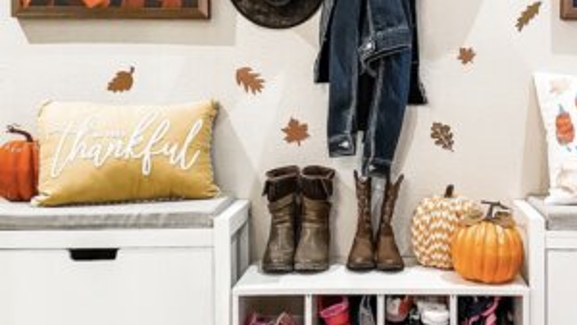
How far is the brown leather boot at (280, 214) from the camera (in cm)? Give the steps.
Endpoints: (281, 167), (280, 274)
Actual size: about 31.3 cm
Apparent size = sqrt((281 - 280)^2 + (274 - 167)^2) = 107 px
Focal length: about 940 px
Distance from the camera = focal length * actual size / apparent size = 940 * 31.3 / 107 = 275.0 cm
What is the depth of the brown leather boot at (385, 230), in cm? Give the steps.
Endpoints: (389, 180), (390, 273)
Actual size: about 27.3 cm
Apparent size = sqrt((390 - 389)^2 + (273 - 180)^2) = 93 px
Distance from the camera = focal length * actual size / apparent size = 940 * 27.3 / 93 = 275.9 cm
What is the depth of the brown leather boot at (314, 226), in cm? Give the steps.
Endpoints: (317, 165), (311, 273)
Actual size: about 31.7 cm
Apparent size = sqrt((317 - 311)^2 + (273 - 165)^2) = 108 px
Distance from the camera = focal length * actual size / apparent size = 940 * 31.7 / 108 = 275.9 cm
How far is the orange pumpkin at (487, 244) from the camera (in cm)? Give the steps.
Endpoints: (488, 202), (488, 285)
Actual size: about 22.9 cm
Apparent size = 285 - 202 = 83 px
Distance from the camera = focal length * actual size / apparent size = 940 * 22.9 / 83 = 259.3 cm
